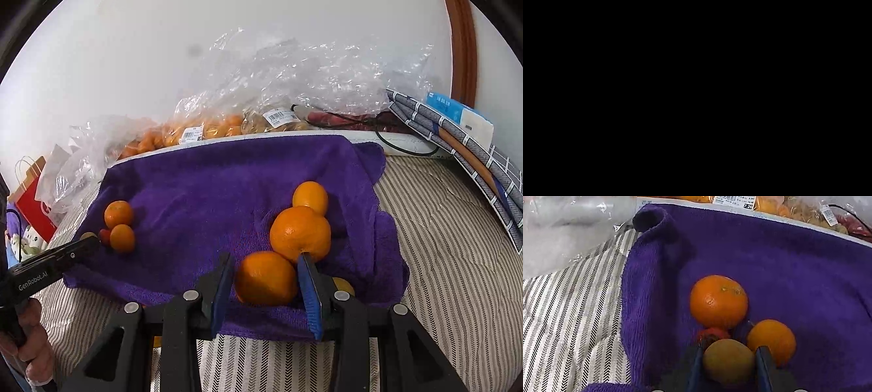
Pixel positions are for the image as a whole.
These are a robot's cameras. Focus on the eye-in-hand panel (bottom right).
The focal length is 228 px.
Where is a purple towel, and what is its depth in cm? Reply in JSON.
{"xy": [806, 275], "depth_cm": 24.6}
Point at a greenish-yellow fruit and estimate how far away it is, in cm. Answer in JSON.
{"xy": [728, 362], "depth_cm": 10.9}
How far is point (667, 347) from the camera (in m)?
0.135
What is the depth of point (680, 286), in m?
0.188
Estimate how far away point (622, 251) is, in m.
0.213
